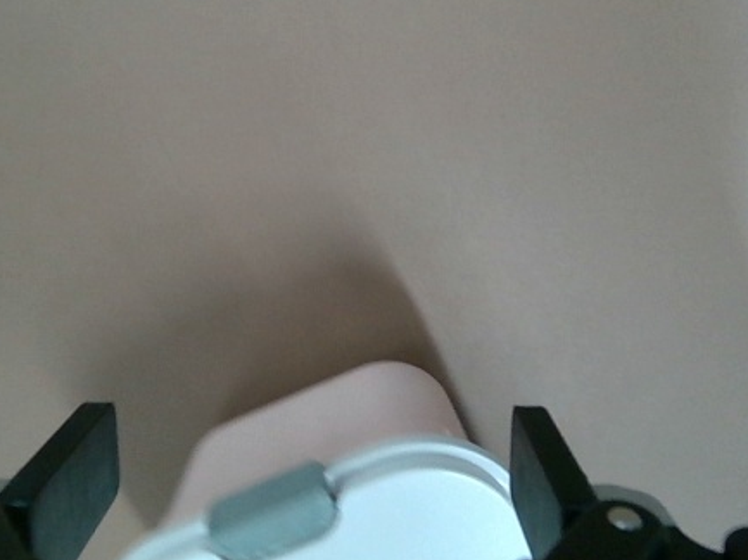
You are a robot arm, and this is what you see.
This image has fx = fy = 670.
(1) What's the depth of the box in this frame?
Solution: 33.1 cm from the camera.
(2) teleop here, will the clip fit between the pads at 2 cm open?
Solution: no
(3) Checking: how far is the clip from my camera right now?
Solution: Roughly 32.3 cm from the viewpoint.
